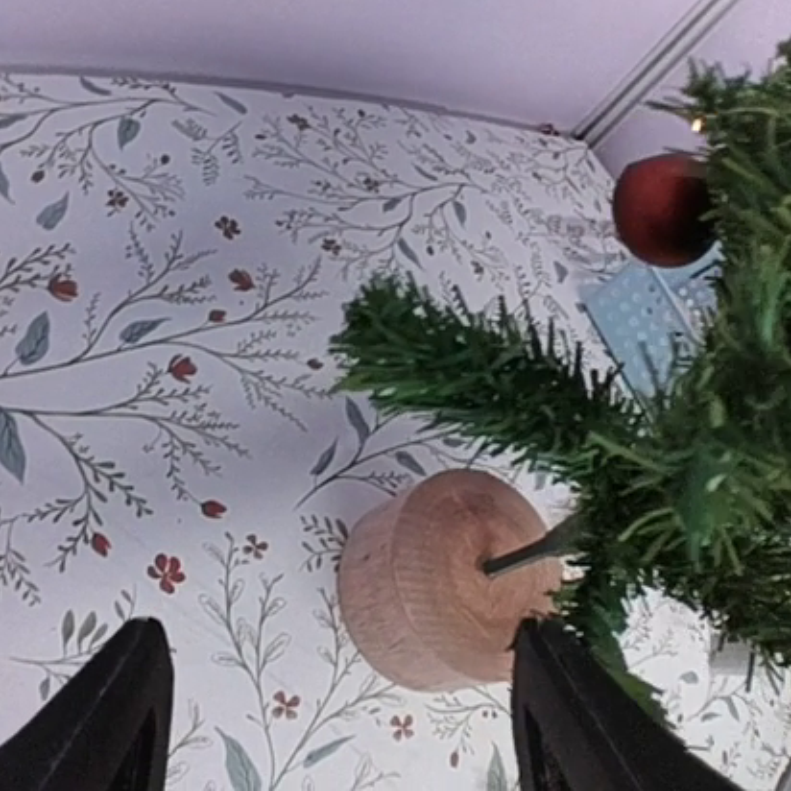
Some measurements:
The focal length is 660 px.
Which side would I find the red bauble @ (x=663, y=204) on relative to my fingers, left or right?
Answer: Right.
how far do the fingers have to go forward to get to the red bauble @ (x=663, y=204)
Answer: Approx. 16.9 cm.
